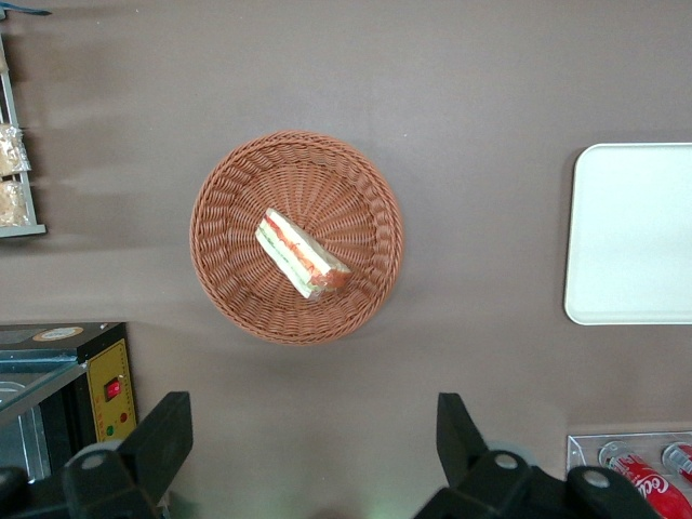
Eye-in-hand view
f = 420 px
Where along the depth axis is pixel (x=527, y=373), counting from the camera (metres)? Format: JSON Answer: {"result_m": 0.655}
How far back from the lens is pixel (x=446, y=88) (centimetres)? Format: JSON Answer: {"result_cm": 58.6}
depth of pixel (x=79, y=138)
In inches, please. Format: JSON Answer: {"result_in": 23.9}
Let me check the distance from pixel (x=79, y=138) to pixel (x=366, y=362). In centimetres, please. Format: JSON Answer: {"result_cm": 54.1}
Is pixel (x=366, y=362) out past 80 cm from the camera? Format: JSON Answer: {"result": false}
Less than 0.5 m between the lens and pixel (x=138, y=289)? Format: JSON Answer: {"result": false}
